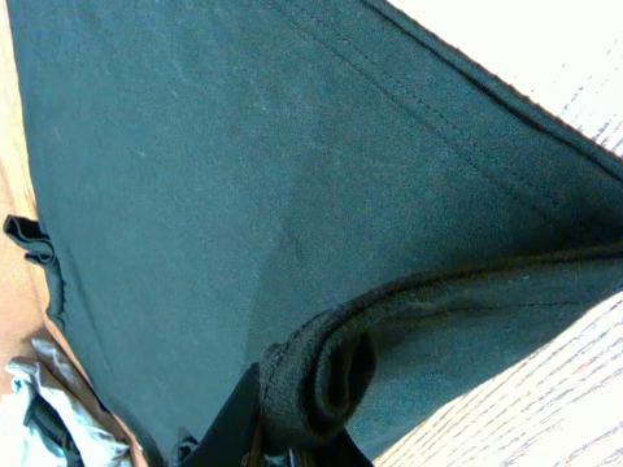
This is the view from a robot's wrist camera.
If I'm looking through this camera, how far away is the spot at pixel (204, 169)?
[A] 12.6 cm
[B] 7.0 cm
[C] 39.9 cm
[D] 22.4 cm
[D] 22.4 cm
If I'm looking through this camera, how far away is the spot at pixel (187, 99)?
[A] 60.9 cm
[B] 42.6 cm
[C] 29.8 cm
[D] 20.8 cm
[D] 20.8 cm
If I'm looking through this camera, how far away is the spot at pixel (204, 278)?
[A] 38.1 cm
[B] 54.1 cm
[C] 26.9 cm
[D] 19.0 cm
[C] 26.9 cm
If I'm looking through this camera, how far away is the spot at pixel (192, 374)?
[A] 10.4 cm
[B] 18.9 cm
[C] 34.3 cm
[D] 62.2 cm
[C] 34.3 cm
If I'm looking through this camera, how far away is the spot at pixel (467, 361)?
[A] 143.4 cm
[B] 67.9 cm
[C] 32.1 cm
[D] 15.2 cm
[D] 15.2 cm
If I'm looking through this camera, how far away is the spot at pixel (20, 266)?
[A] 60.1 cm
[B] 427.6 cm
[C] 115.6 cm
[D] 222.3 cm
[A] 60.1 cm
